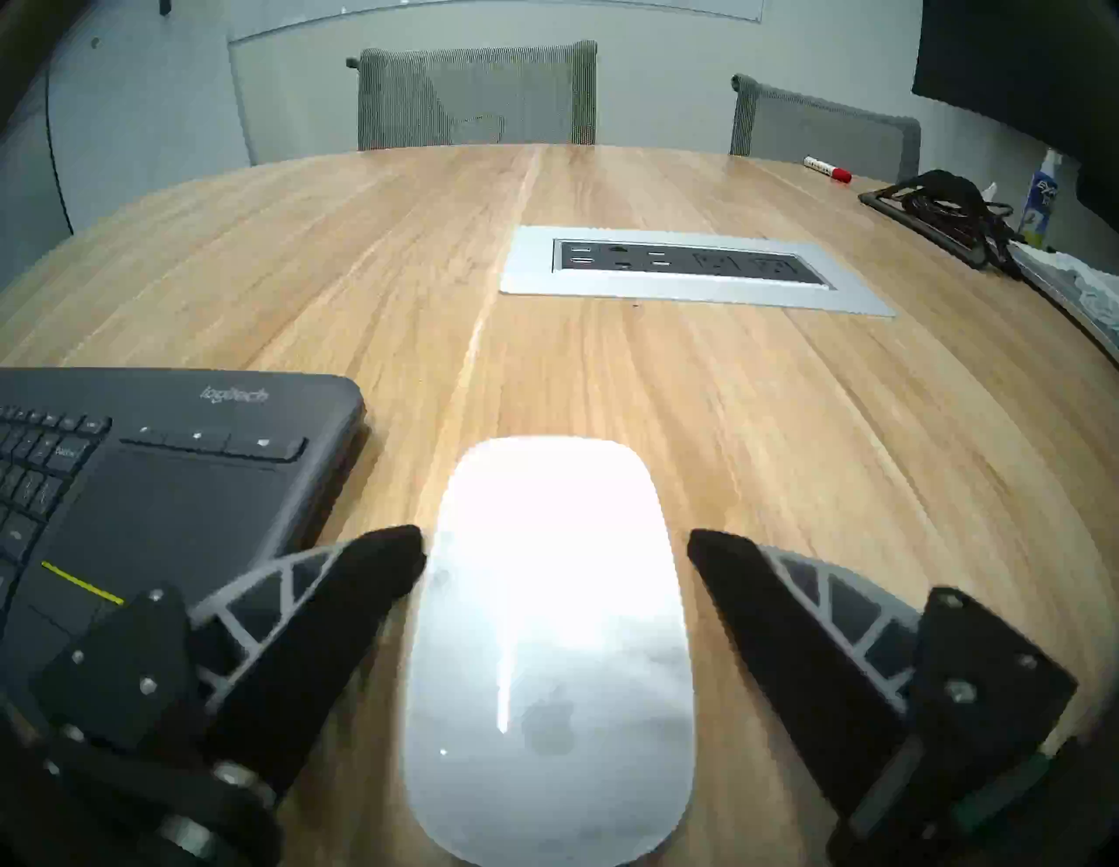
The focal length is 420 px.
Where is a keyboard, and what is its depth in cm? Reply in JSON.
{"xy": [141, 480], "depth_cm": 10.8}
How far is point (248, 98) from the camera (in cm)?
191.4
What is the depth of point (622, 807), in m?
0.06
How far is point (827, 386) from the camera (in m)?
0.18
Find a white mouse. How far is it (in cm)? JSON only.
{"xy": [549, 747], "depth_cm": 6.8}
